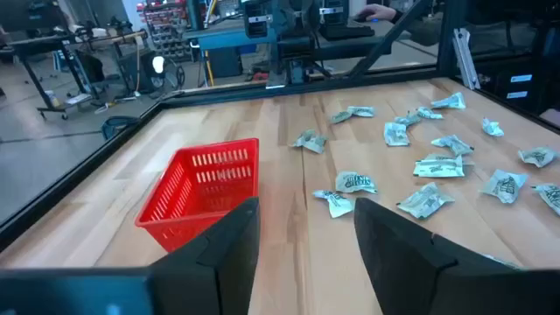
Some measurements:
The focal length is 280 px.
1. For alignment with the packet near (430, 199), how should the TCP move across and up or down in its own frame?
Right 165 millimetres, then down 103 millimetres.
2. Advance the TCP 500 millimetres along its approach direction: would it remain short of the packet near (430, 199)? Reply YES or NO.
NO.
